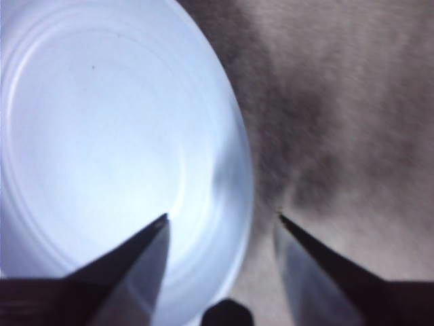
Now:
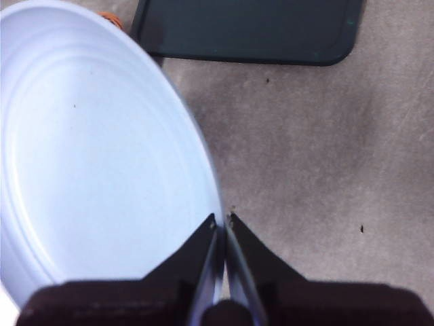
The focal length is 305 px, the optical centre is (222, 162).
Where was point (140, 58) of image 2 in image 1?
moved
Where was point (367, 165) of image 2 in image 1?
[398, 172]
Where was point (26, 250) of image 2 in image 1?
out of view
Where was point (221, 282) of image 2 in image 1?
moved
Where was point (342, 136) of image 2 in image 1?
[350, 107]
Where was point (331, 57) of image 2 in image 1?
out of view
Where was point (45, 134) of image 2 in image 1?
out of view
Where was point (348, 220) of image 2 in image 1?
hidden
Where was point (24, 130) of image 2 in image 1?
out of view
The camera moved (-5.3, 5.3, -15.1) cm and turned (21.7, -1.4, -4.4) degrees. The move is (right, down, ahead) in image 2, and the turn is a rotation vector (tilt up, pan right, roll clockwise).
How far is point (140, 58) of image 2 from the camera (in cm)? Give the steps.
In image 1: it moved, so can't triangulate
Estimated depth ~ 13.6 cm
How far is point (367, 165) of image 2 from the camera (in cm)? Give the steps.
In image 1: (398, 172)
Lens distortion: small
Corrected for the turn = (398, 172) rotated by (-21.7, 1.4, 4.4) degrees = (420, 312)
Parallax in y = 312 - 165 = 147 px
Pixels from centre = 312 - 162 = 150 px
Depth = (focal length * move down - pixels from centre * move ahead) / parallax = (305 * 5.3 - 150 * (-15.1)) / 147 = (1616.5 - (-2265)) / 147 = 3881.5 / 147 = 26.4 cm
